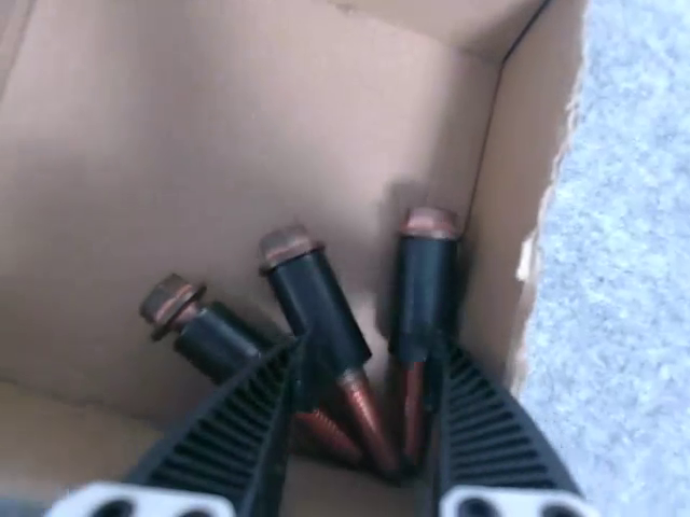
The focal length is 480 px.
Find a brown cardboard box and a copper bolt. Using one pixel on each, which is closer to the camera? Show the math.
Brown cardboard box: pixel (170, 129), depth ≈ 15.1 cm
Copper bolt: pixel (353, 382), depth ≈ 12.9 cm
Compare the depths: 12.9 < 15.1
Closer: copper bolt
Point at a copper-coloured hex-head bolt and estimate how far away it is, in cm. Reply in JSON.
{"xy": [170, 304], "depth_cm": 13.6}
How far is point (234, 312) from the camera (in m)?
0.15
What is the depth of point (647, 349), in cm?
16.0
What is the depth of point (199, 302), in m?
0.14
